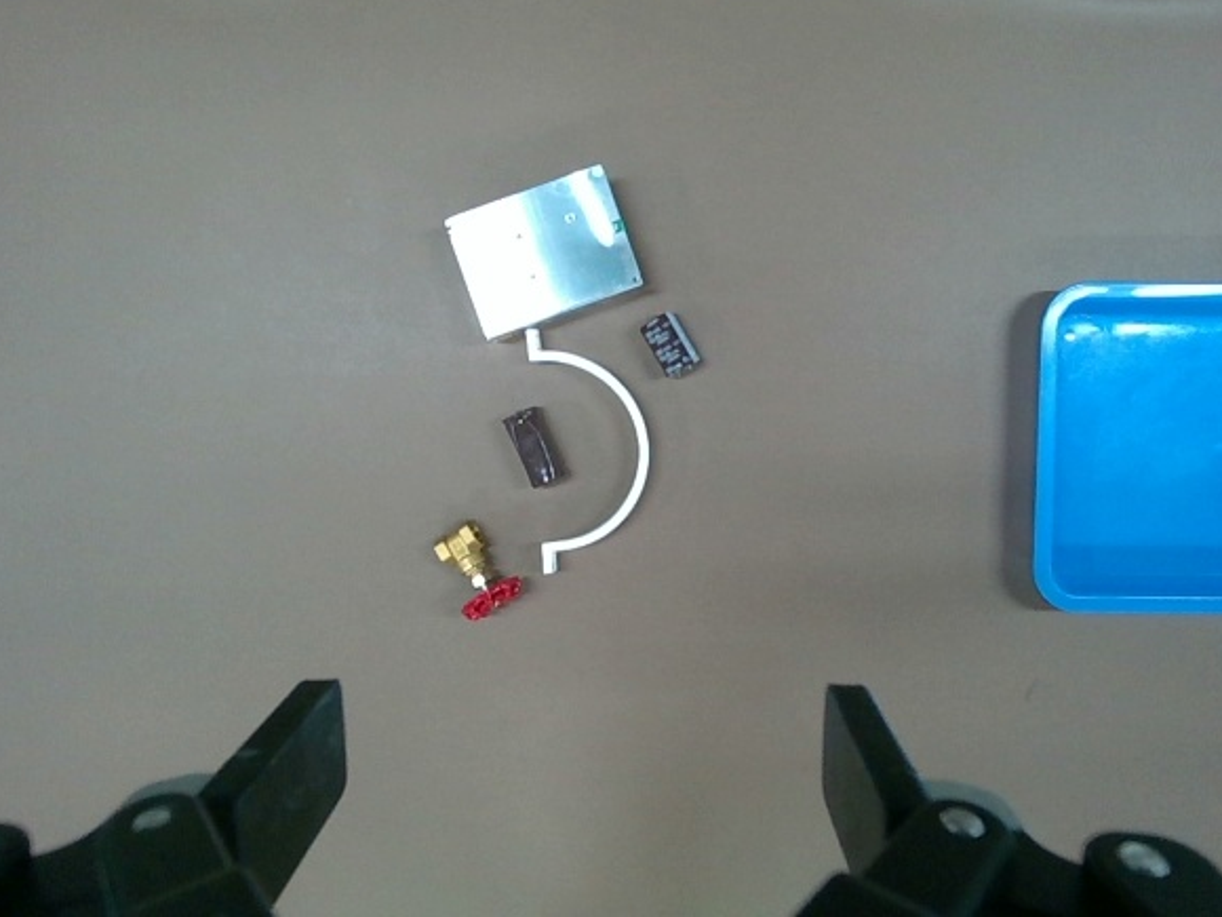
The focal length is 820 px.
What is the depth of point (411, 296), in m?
0.67
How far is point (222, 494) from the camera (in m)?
0.68
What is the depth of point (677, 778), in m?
0.69
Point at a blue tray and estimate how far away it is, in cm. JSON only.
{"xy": [1168, 458], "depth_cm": 67.4}
